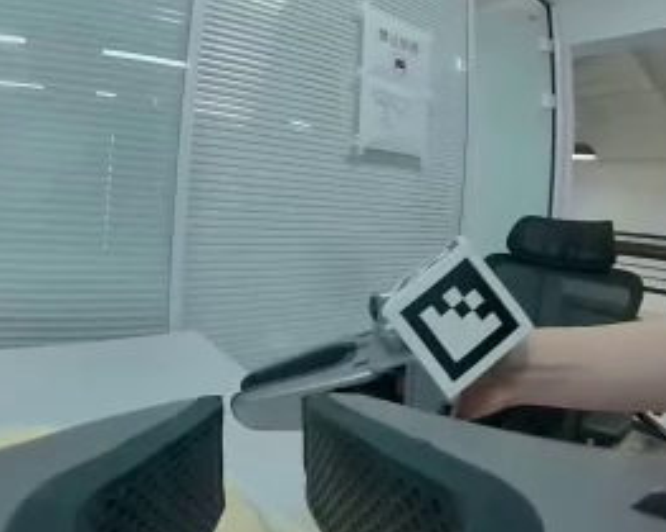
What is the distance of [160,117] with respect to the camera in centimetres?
75.4

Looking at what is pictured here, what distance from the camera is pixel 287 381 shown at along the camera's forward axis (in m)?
0.247

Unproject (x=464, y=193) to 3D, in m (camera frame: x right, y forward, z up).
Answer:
(0.507, 1.441, 0.266)

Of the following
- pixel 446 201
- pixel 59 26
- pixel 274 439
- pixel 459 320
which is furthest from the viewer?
pixel 446 201

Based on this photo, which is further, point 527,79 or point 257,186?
point 527,79

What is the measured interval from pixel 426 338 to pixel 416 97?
1.189 m

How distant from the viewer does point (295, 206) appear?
101.0 centimetres

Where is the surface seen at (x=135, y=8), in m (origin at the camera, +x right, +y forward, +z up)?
(-0.428, 0.662, 0.577)

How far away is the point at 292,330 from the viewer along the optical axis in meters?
1.075

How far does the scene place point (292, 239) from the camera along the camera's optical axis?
40.26 inches

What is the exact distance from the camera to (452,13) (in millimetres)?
1276

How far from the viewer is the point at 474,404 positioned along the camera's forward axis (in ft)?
0.919

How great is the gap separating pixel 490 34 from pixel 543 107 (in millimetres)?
595

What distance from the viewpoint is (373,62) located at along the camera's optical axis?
108.7 centimetres

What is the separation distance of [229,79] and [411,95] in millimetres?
645

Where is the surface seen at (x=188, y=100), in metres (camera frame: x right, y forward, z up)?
(-0.326, 0.781, 0.382)

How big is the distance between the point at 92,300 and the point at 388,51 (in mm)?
1116

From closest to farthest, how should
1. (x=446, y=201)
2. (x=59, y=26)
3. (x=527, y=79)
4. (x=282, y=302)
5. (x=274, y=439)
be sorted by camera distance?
(x=274, y=439), (x=59, y=26), (x=282, y=302), (x=446, y=201), (x=527, y=79)

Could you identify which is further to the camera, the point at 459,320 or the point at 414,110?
the point at 414,110

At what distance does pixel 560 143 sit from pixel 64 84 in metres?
2.266

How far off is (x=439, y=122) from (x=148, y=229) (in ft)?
3.426

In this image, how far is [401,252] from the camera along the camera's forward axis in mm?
1288
